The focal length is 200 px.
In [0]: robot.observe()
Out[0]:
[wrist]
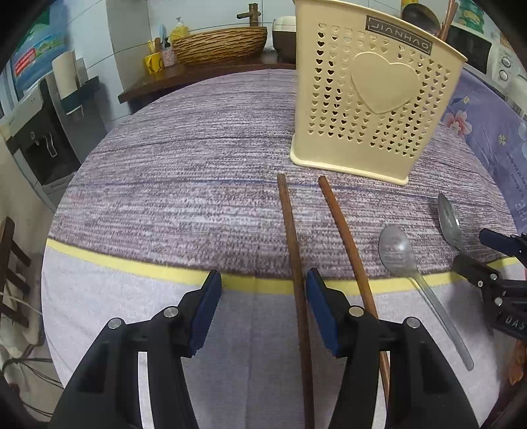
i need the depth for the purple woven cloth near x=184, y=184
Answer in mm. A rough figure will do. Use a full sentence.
From the look of it, the purple woven cloth near x=184, y=184 is 178 mm from the camera.
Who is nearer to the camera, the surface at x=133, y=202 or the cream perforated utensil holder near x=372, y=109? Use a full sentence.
For the surface at x=133, y=202 versus the cream perforated utensil holder near x=372, y=109, closer to the camera is the cream perforated utensil holder near x=372, y=109.
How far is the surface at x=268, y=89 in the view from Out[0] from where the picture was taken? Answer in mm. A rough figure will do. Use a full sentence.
Along the camera's viewing axis, the surface at x=268, y=89 in the view from Out[0] is 327 mm out.
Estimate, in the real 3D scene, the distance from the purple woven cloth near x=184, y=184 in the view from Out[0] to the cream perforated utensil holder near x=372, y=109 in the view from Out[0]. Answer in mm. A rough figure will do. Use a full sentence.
The vector from the purple woven cloth near x=184, y=184 in the view from Out[0] to the cream perforated utensil holder near x=372, y=109 in the view from Out[0] has a length of 177 mm.
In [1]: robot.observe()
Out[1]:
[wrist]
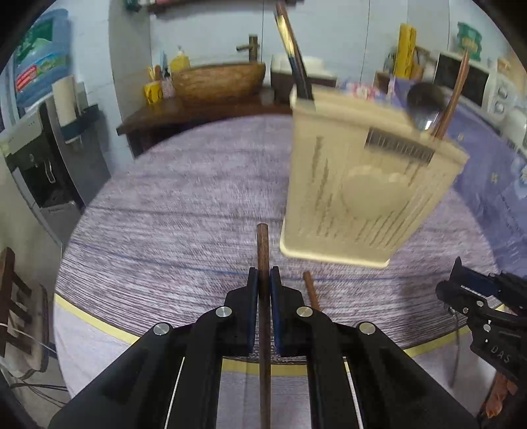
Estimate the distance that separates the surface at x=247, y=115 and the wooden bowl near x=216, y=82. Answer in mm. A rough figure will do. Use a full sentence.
distance from the surface at x=247, y=115 to the wooden bowl near x=216, y=82 is roughly 162 mm
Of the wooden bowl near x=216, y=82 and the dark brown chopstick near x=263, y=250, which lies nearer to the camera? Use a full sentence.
Comparing the wooden bowl near x=216, y=82 with the dark brown chopstick near x=263, y=250, the nearer to the camera is the dark brown chopstick.
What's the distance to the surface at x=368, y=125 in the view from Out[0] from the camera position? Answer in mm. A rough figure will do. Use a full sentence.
The range from the camera to the surface at x=368, y=125 in the view from Out[0] is 139 mm.
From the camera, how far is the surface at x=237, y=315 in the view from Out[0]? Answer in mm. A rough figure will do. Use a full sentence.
The distance from the camera to the surface at x=237, y=315 in the view from Out[0] is 113 mm.
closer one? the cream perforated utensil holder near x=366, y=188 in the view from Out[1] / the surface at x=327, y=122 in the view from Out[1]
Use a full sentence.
Measured from the camera, the closer of the cream perforated utensil holder near x=366, y=188 in the view from Out[1] and the surface at x=327, y=122 in the view from Out[1] is the surface at x=327, y=122 in the view from Out[1].
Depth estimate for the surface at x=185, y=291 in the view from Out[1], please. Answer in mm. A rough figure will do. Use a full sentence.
From where the picture was taken, the surface at x=185, y=291 in the view from Out[1] is about 181 mm away.
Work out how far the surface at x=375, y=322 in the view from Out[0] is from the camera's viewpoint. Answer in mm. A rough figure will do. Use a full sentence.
From the look of it, the surface at x=375, y=322 in the view from Out[0] is 67 mm from the camera.
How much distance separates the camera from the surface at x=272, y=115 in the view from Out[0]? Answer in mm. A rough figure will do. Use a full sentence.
The camera is separated from the surface at x=272, y=115 in the view from Out[0] by 255 mm.
